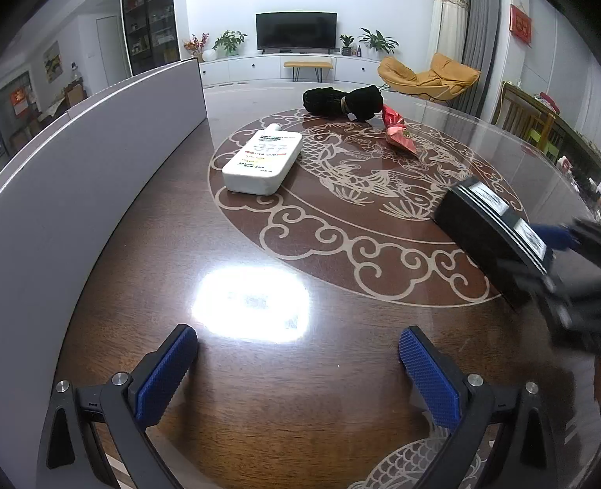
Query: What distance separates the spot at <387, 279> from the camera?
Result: 12.5 cm
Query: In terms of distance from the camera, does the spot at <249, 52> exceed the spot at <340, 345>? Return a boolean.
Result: True
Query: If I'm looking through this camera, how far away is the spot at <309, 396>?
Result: 8.5 cm
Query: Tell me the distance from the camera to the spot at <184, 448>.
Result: 6.5 cm
